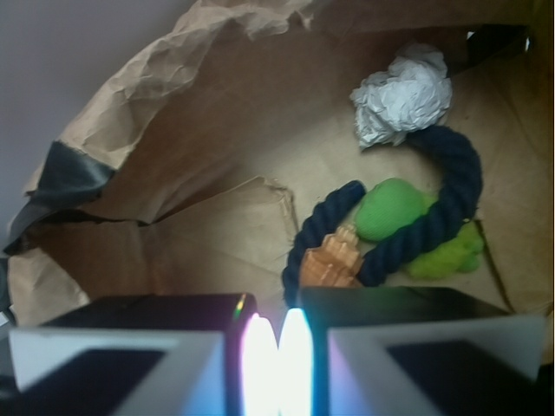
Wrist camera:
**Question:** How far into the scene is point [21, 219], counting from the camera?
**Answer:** About 0.090 metres from the camera.

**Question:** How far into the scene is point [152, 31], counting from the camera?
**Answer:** About 0.252 metres from the camera.

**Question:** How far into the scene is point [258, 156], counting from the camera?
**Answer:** About 0.196 metres from the camera.

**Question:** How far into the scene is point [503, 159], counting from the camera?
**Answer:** About 0.167 metres from the camera.

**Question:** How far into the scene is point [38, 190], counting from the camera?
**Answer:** About 0.094 metres from the camera.

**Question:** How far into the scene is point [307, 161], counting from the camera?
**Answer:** About 0.194 metres from the camera.

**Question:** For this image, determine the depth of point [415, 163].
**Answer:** 0.179 metres, roughly.

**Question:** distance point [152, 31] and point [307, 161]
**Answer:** roughly 0.195 metres

